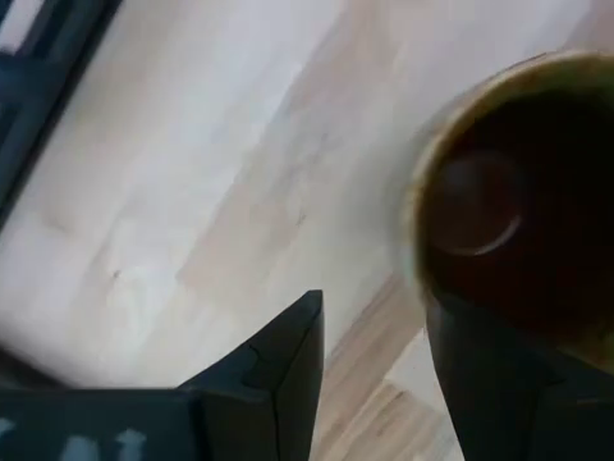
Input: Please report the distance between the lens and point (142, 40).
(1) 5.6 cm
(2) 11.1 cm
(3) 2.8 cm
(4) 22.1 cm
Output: 4
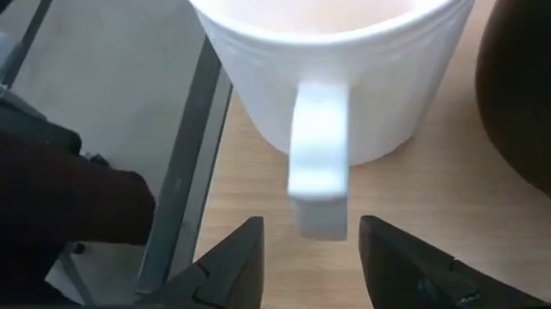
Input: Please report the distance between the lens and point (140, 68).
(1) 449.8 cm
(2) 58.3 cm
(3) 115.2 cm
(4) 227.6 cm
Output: 3
